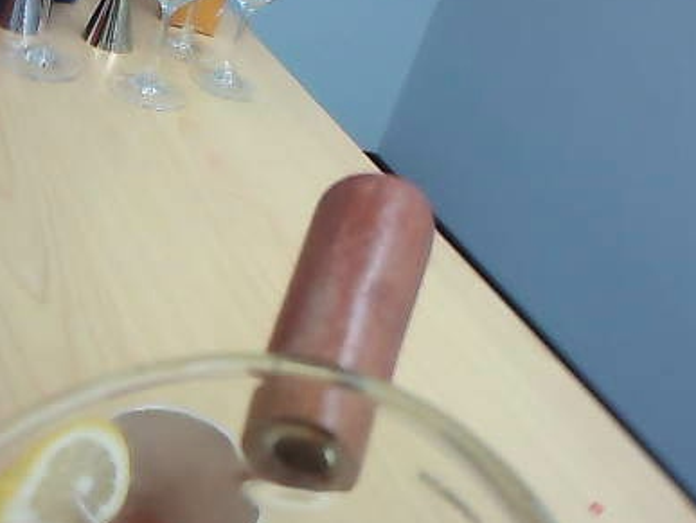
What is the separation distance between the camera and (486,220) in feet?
7.32

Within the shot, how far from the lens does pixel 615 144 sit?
6.065 ft

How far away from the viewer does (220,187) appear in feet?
2.26

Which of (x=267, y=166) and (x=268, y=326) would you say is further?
(x=267, y=166)

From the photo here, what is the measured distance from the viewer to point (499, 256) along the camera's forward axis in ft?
7.21

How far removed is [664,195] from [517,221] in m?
0.45

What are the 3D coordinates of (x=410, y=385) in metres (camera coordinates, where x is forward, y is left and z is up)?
(0.561, -0.043, -0.085)

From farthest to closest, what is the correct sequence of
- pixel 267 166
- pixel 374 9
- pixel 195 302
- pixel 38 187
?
pixel 374 9 > pixel 267 166 > pixel 38 187 > pixel 195 302

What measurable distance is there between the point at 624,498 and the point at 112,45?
64.0 cm

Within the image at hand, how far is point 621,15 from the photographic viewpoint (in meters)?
1.82

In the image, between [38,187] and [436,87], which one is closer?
[38,187]

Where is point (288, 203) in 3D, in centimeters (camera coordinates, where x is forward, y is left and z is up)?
(71.2, 5.2, 5.0)

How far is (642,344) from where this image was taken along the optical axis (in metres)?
1.81

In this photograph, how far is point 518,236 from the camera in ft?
6.97

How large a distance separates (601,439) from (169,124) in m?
0.46

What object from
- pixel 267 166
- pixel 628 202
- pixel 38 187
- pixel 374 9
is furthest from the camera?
pixel 374 9

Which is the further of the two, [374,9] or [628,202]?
[374,9]

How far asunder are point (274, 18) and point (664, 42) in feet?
3.21

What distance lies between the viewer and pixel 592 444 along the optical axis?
58.4 centimetres

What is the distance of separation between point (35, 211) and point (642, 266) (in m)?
1.51

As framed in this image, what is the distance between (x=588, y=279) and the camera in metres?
1.94

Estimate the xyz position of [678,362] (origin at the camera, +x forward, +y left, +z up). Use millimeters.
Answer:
(1741, -696, -212)

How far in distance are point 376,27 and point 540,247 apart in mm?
790
